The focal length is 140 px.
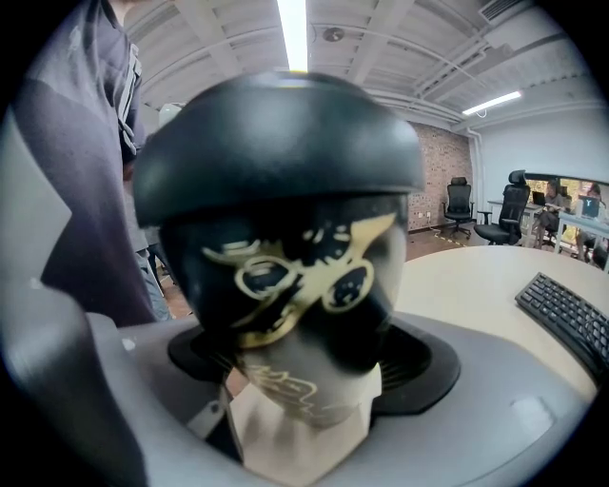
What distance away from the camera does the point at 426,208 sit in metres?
2.490

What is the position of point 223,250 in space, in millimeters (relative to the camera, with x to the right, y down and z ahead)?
(-27, 4, 44)

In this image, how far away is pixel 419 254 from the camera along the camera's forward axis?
183.4 centimetres

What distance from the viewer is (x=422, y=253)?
1.830 metres

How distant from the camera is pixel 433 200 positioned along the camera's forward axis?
2445 mm

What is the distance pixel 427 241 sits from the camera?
2.154 m

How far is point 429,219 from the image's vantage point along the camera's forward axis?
2.543 metres

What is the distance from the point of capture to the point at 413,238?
7.685 ft

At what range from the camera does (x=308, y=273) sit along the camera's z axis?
48 mm

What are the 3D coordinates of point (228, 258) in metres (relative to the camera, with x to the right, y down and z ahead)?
(-0.025, 0.006, 0.044)

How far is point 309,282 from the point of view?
0.159 ft
